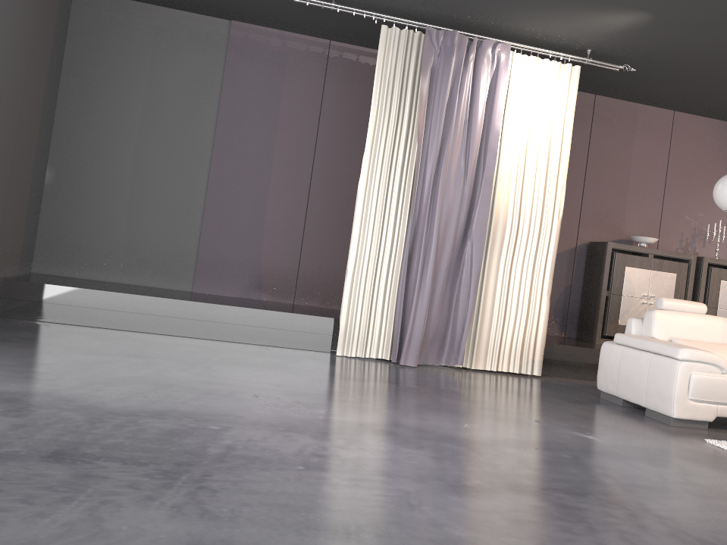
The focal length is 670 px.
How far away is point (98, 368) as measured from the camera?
386 cm

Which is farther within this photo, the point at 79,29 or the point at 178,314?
the point at 79,29

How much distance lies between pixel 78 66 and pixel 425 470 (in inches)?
210

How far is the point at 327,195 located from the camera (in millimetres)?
6777

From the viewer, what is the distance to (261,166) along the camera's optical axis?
663 centimetres

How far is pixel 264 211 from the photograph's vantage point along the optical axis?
6.65 meters

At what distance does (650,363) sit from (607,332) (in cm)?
234

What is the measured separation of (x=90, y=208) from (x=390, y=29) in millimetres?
3243

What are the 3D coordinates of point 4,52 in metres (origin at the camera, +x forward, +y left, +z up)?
(4.67, 2.54, 1.55)

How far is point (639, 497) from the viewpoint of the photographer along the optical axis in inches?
110

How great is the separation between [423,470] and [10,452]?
4.99 feet

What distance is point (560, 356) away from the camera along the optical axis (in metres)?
6.29

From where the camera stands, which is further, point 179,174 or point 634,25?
point 179,174

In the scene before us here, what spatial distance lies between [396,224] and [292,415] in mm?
2710

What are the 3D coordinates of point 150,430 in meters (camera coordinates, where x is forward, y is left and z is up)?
(2.78, 0.87, -0.65)

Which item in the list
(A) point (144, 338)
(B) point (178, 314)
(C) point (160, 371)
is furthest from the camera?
(B) point (178, 314)

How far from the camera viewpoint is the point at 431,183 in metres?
5.62

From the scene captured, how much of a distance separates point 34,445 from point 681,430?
386 centimetres

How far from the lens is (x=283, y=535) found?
1933 mm

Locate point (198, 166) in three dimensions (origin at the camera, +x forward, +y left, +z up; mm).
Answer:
(6516, 1616, 1038)

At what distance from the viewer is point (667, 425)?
14.9 feet

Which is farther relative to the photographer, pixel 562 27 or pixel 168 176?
pixel 168 176

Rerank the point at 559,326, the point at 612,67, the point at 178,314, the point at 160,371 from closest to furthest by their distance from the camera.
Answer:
the point at 160,371 < the point at 178,314 < the point at 612,67 < the point at 559,326
